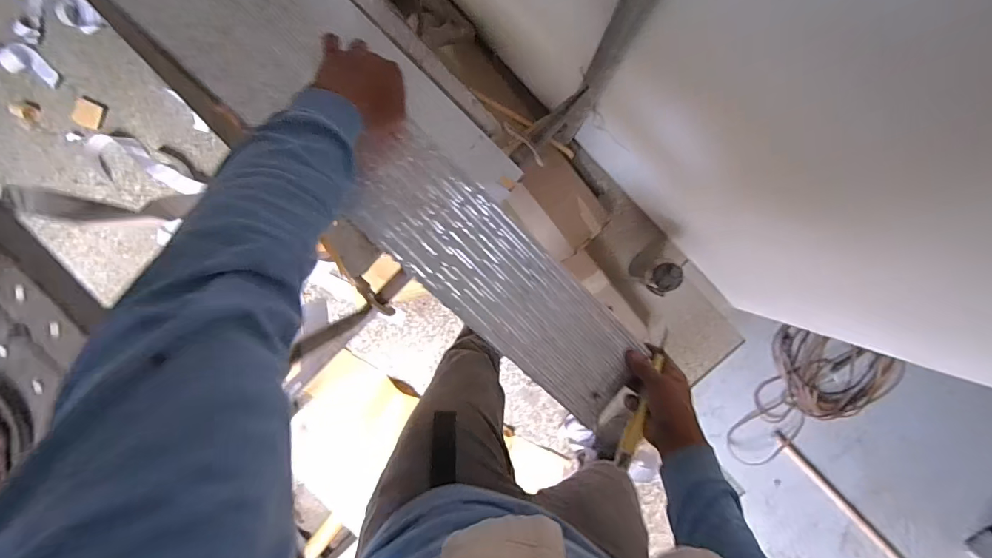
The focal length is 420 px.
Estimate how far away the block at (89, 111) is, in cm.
132.0
